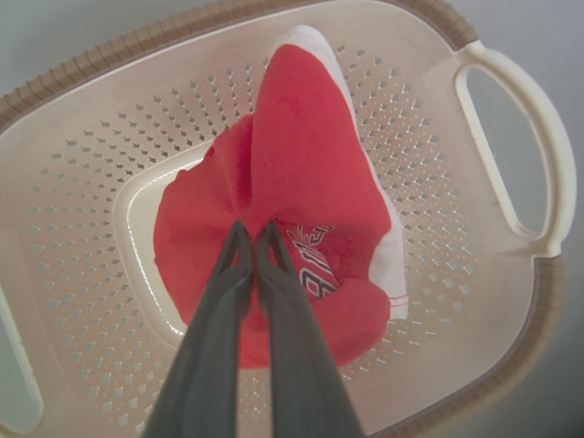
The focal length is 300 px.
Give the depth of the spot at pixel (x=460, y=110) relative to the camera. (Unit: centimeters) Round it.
18 centimeters.
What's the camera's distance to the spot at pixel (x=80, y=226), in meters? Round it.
0.23 meters.
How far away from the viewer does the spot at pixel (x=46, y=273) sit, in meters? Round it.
0.19 meters.
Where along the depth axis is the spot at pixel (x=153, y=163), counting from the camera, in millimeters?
263 millimeters.
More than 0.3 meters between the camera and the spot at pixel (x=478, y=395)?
No.
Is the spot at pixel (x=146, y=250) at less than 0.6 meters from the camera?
Yes.
